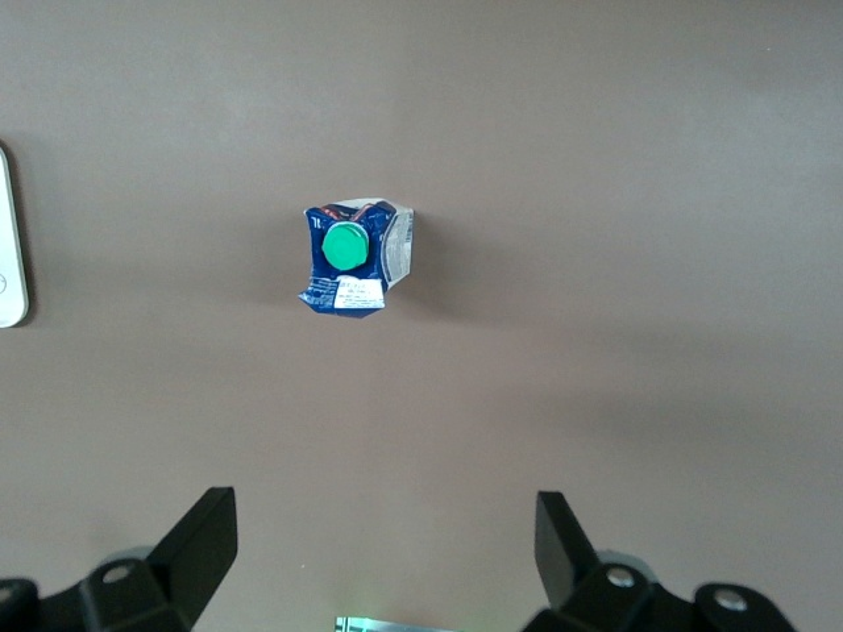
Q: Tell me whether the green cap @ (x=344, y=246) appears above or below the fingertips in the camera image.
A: above
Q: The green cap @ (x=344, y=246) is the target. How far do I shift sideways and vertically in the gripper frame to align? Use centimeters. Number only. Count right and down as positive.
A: [-4.4, -8.7]
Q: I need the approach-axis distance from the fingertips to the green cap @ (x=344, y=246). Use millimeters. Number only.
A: 206
